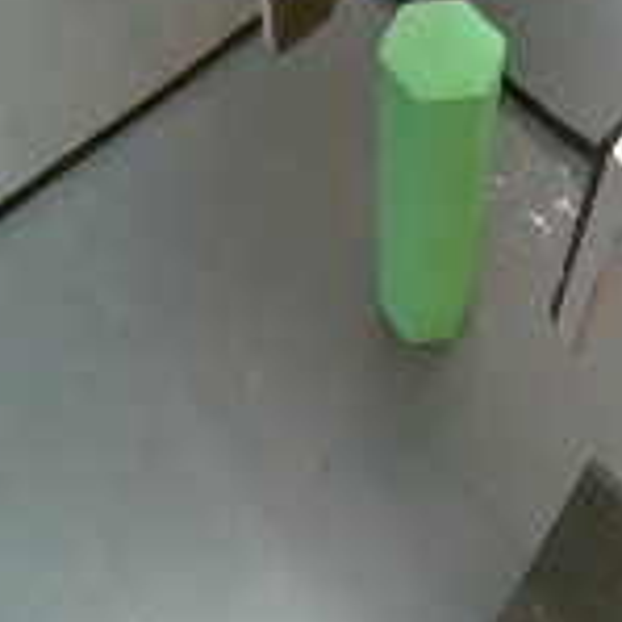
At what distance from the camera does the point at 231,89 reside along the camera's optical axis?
1.147 feet

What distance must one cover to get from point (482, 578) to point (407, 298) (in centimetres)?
8.2

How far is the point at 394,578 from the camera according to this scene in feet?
0.758

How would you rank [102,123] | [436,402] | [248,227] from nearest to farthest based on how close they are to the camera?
[436,402], [248,227], [102,123]

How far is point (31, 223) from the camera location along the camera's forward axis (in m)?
0.319

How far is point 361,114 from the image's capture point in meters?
0.334

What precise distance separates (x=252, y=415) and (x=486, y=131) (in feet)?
0.406

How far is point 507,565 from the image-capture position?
0.229 meters

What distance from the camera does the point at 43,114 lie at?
1.052ft

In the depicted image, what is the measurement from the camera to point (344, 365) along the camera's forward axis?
0.271 metres

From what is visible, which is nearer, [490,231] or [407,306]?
[407,306]

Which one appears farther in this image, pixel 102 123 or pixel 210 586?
pixel 102 123

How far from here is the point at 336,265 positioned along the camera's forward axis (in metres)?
0.293

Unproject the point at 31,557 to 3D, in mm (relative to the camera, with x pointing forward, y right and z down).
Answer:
(248, -99, 66)

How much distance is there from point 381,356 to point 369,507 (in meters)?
0.049

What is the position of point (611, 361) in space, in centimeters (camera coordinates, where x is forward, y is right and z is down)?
(25.9, 12.4, 1.6)

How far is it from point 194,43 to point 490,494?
23.0 cm

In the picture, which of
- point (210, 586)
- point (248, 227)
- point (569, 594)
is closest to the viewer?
point (569, 594)

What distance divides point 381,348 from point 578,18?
0.517 feet

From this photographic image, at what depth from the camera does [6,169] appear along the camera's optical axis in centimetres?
31.6

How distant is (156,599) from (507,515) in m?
0.126

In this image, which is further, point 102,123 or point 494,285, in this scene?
point 102,123

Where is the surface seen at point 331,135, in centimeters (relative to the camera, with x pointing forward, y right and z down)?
(32.9, 1.1, -6.6)
